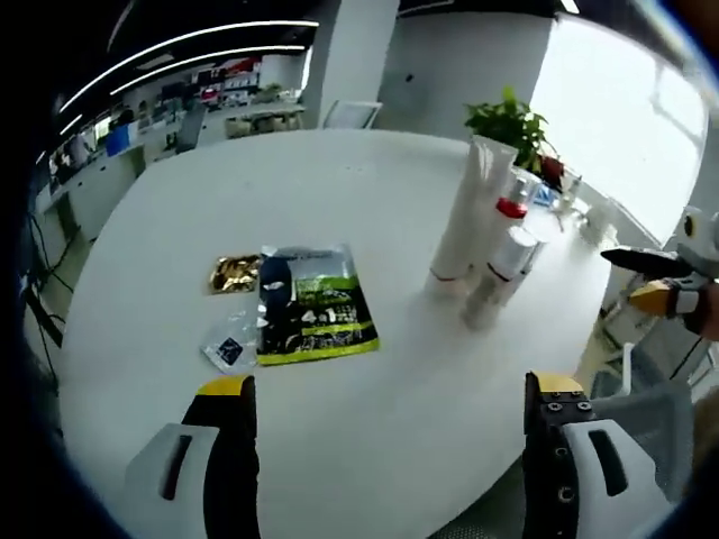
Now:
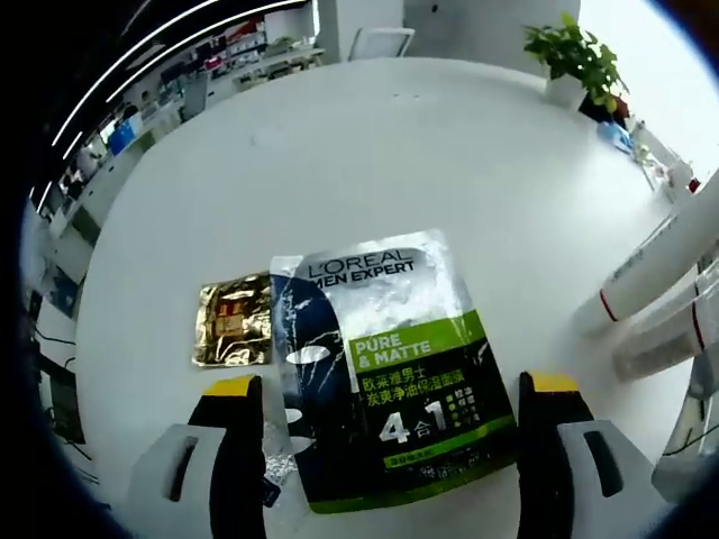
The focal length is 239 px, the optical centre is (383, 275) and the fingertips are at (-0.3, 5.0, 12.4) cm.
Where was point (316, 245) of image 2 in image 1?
[284, 243]
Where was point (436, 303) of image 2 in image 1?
[338, 271]
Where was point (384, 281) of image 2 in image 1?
[316, 260]
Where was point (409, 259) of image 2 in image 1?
[329, 254]
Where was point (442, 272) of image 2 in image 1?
[343, 259]
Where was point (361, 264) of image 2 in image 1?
[305, 253]
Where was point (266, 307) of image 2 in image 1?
[256, 268]
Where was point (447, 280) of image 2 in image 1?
[345, 262]
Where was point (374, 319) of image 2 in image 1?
[308, 274]
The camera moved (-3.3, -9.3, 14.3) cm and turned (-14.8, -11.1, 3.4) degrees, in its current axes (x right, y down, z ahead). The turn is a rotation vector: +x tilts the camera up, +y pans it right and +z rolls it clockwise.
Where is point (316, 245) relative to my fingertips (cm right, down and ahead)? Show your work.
In image 1: (284, 243)
Lens distortion: small
With the camera's turn undone = (284, 243) rotated by (14.8, 11.1, -3.4) degrees = (327, 185)
Shift in y = 185 - 245 = -60 px
Pixels from centre = 185 - 275 = -90 px
Depth = (focal length * move down - pixels from centre * move ahead) / shift = (239 * (-9.3) - (-90) * 14.3) / (-60) = (-2222.7 - (-1287)) / (-60) = -935.7 / (-60) = 15.6 cm
Right of the camera ~ -4.5 cm
Down from the camera ~ -2.0 cm
From the fingertips = (right, down, depth) - fingertips = (-4.5, -2.0, 15.6) - (-0.3, 5.0, 12.4) = (-4.2, -7.0, 3.2) cm
If I closed now, would that point be between the fingertips? no
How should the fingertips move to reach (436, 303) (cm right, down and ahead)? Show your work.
In image 1: (338, 271)
Lens distortion: small
With the camera's turn undone = (338, 271) rotated by (14.8, 11.1, -3.4) degrees = (382, 209)
Shift in y = 209 - 303 = -94 px
Pixels from centre = 209 - 275 = -66 px
Depth = (focal length * move down - pixels from centre * move ahead) / shift = (239 * (-9.3) - (-66) * 14.3) / (-94) = (-2222.7 - (-943.8)) / (-94) = -1278.9 / (-94) = 13.6 cm
Right of the camera = (x - centre x) * depth / focal length = (436 - 383) * 13.6 / 239 = 3.0 cm
Down from the camera = (y - centre y) * depth / focal length = (303 - 275) * 13.6 / 239 = 1.6 cm
From the fingertips = (right, down, depth) - fingertips = (3.0, 1.6, 13.6) - (-0.3, 5.0, 12.4) = (3.3, -3.4, 1.2) cm
If I closed now, would that point be between the fingertips? no
